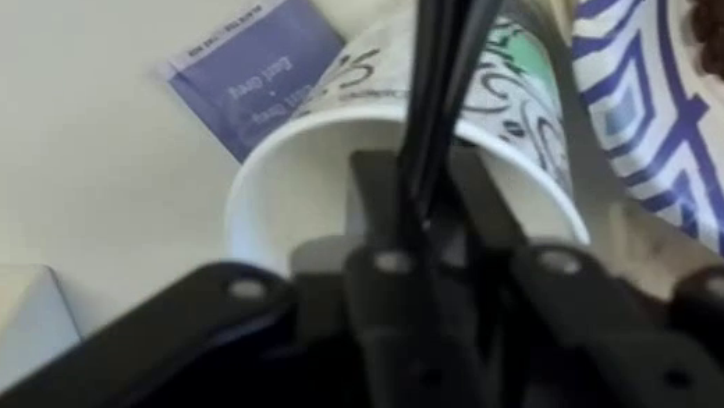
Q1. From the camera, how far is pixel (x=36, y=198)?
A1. Looks like 42.3 centimeters.

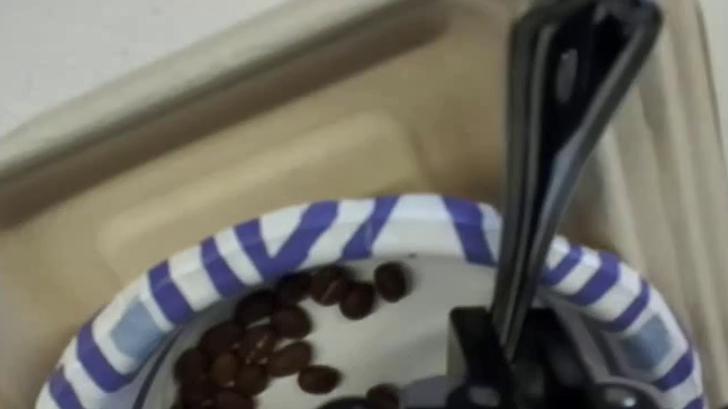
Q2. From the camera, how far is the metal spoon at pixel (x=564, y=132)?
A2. Looks like 13.2 centimeters.

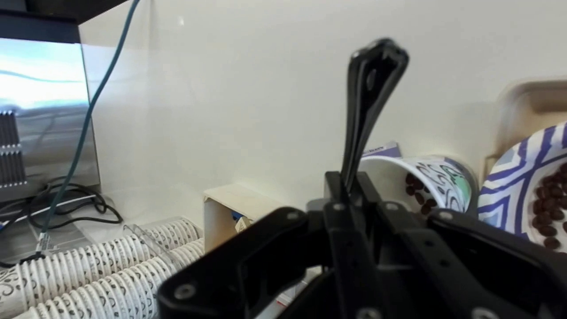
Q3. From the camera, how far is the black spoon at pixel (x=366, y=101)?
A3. Looks like 13.4 centimeters.

